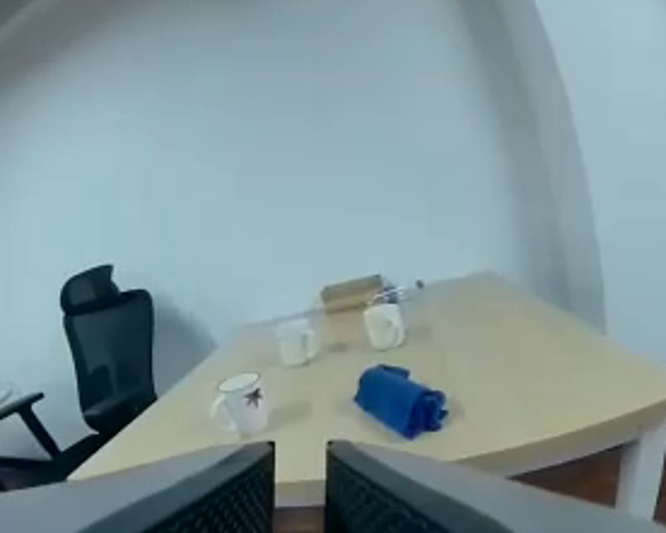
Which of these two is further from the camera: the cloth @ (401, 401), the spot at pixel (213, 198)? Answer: the spot at pixel (213, 198)
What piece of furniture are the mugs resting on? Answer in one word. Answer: Table
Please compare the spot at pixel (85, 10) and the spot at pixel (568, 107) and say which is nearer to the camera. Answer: the spot at pixel (568, 107)
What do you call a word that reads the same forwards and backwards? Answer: A palindrome
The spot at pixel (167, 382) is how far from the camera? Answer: approximately 1.54 m
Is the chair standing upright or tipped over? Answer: The chair is standing upright.
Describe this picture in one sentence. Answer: A gripper faces a light wooden table holding white mugs, a rolled blue item and a few other things, with a black chair beside it and a pale wall behind.
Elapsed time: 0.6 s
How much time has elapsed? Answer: 0.6 seconds have elapsed.
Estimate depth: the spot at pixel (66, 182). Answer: approximately 1.45 m
